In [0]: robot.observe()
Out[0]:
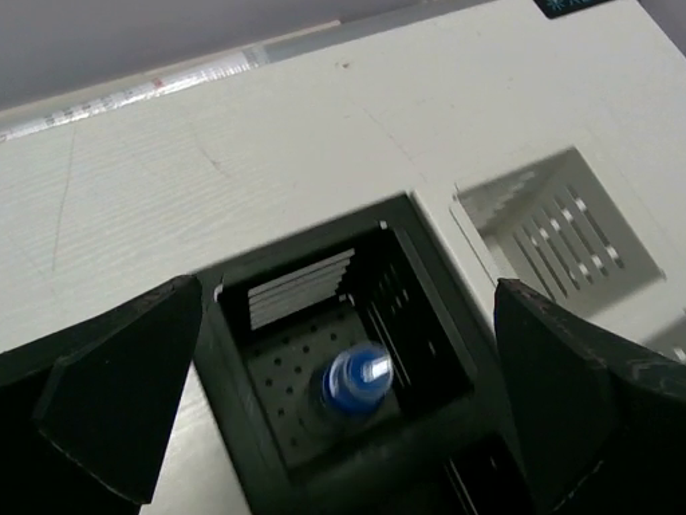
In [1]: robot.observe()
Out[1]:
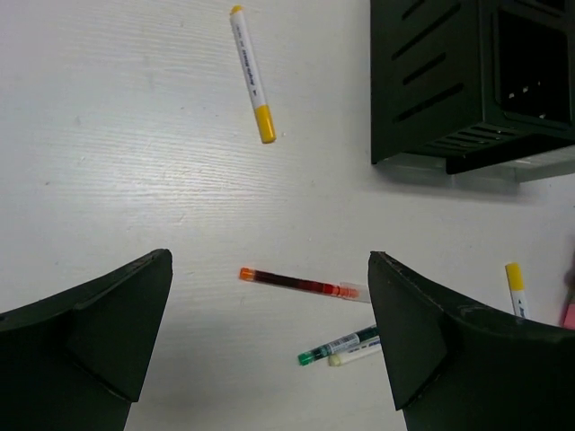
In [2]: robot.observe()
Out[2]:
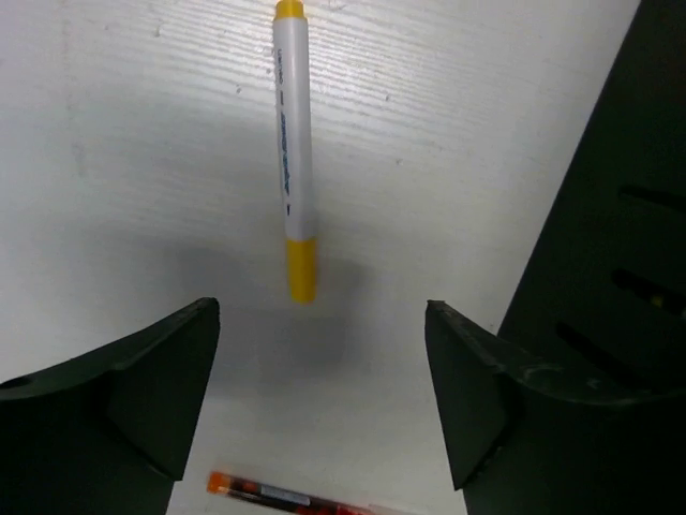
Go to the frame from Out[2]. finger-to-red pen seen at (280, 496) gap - 15 cm
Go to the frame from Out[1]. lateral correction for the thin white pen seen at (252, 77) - Left
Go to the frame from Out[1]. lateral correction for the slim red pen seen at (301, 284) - Right
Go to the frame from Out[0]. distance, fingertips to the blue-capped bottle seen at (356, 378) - 4 cm
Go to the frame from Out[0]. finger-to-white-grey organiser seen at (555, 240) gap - 19 cm
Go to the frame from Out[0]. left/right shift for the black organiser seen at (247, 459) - 3 cm to the left
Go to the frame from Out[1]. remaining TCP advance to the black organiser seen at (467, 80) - 15 cm
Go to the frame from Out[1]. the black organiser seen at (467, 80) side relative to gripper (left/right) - Right
